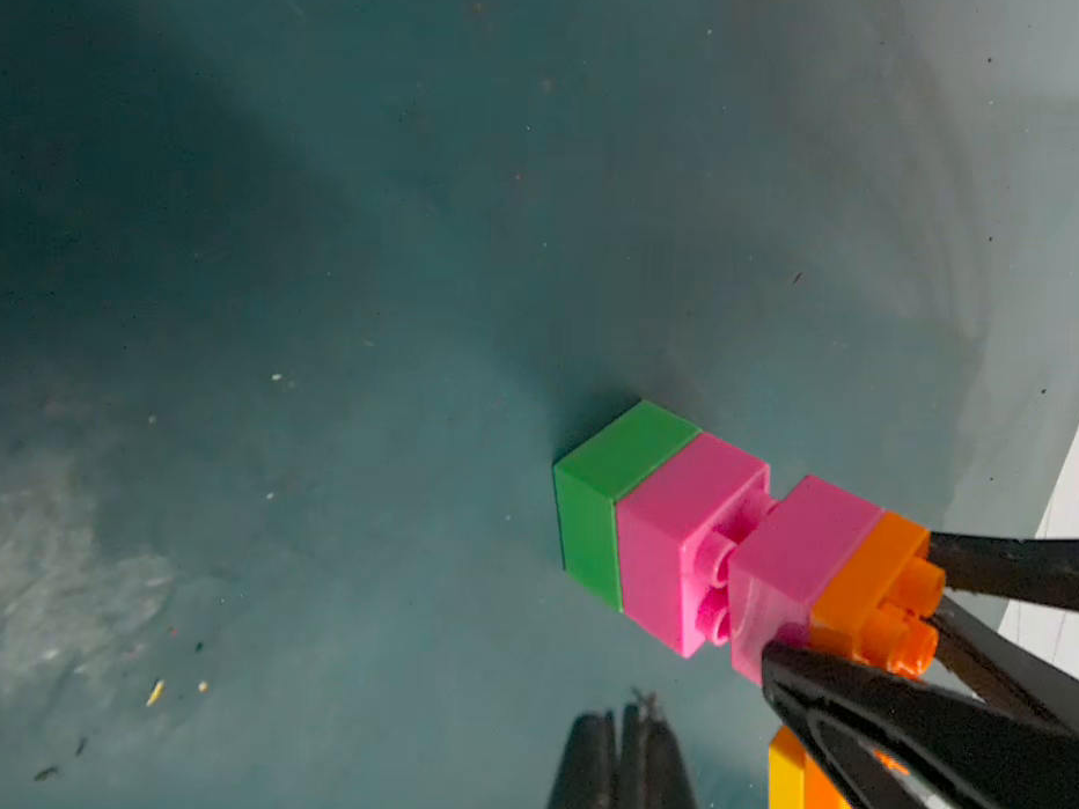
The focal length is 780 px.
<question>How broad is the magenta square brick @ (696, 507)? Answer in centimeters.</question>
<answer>2.4 cm</answer>
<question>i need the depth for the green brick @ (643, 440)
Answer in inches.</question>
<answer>7.1 in</answer>
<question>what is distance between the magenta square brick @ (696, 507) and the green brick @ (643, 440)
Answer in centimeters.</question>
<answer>2.4 cm</answer>
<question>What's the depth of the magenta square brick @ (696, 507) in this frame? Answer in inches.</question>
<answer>6.4 in</answer>
